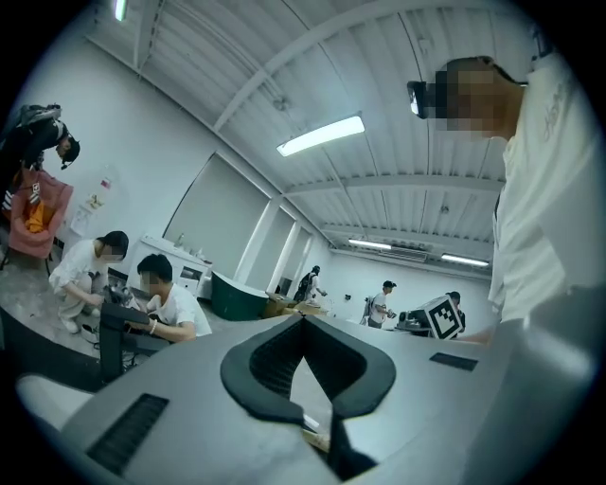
Is the distance from the camera to the spot at (265, 234) smaller than the distance from the camera to the spot at (417, 157)?
a. Yes b. No

b

Relative to the camera, is the spot at (292, 286) nearer than the spot at (323, 151)?
a. Yes b. No

b

Camera-to-spot at (228, 143) range?
a. 2 feet b. 14 feet c. 7 feet d. 3 feet

c

